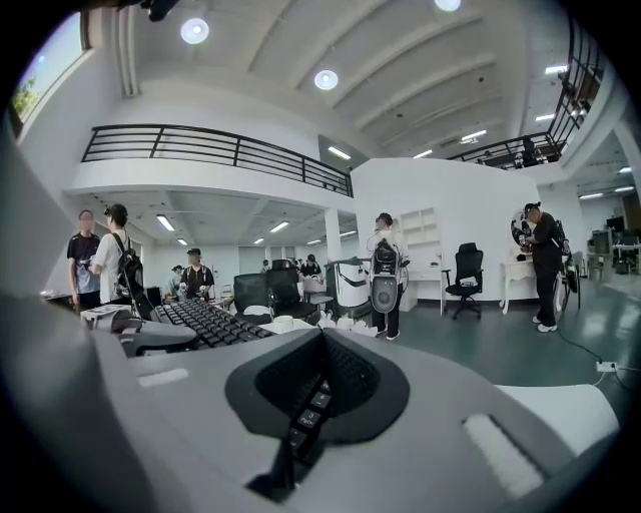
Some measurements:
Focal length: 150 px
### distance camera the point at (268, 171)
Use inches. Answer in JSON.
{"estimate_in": 108.3}

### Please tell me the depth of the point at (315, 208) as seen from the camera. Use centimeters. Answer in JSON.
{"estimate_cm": 381.0}

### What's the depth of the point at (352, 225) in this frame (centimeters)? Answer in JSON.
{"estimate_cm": 569.3}

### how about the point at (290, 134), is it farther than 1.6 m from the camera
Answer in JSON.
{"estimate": true}

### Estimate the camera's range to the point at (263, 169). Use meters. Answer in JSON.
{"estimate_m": 2.677}

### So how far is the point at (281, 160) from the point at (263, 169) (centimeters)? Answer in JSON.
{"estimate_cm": 51.2}

